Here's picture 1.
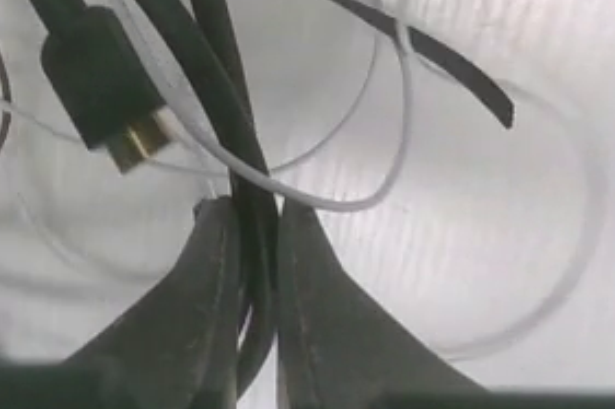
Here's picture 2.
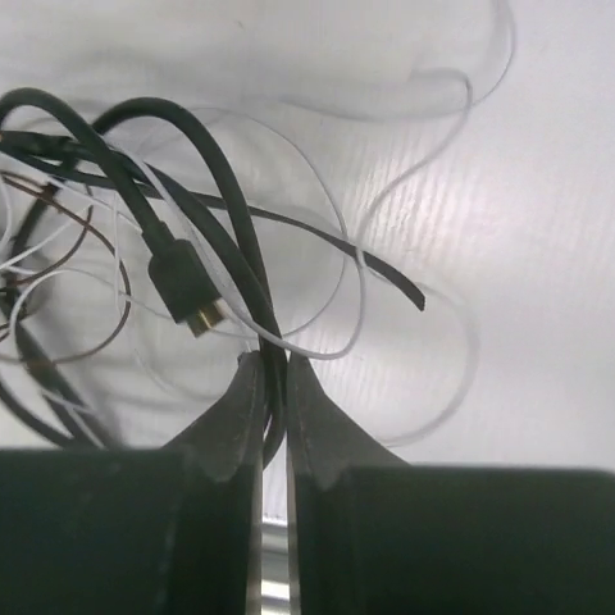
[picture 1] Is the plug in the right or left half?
Left.
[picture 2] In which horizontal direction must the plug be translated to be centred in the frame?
Right.
